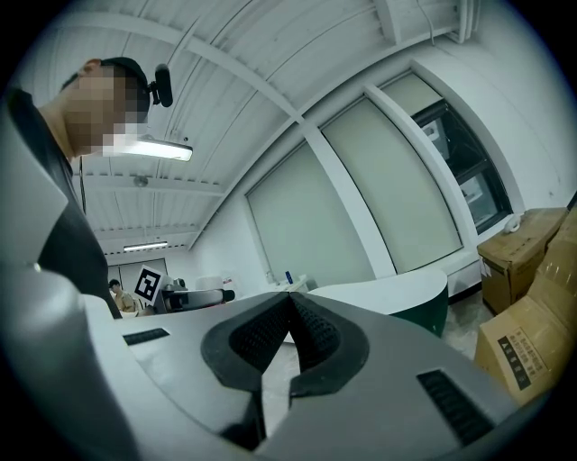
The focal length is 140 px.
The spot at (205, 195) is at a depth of 256.9 centimeters.
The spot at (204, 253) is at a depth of 378.8 centimeters.
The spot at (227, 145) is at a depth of 170.9 centimeters.
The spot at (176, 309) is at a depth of 17.8 centimeters.
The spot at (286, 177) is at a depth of 199.3 centimeters.
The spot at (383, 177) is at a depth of 124.9 centimeters.
